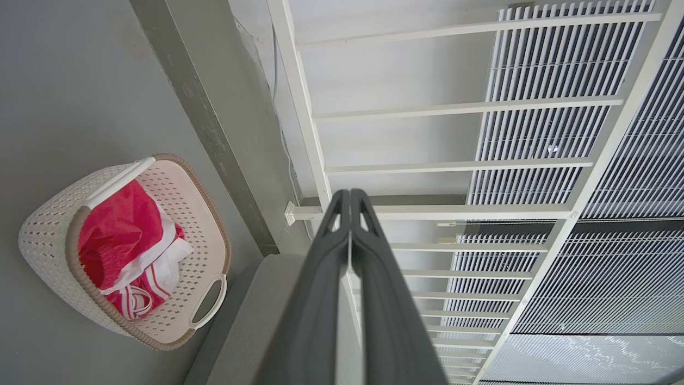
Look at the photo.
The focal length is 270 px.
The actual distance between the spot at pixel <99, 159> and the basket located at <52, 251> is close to 20.7 cm.
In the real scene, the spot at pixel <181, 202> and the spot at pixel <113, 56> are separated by 29.4 cm, point to point.
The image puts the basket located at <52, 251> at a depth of 29.1 cm.
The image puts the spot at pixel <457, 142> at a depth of 99.3 cm.
